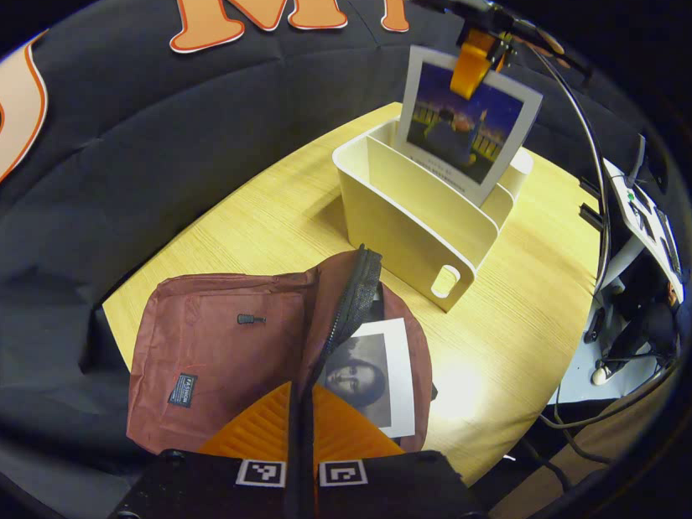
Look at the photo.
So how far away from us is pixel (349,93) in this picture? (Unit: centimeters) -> 62.6
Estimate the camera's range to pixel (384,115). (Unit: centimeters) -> 77.3
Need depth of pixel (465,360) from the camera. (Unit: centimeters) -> 35.9
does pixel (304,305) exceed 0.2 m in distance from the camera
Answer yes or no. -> Yes
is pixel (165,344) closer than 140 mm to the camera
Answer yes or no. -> No
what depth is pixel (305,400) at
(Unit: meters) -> 0.113
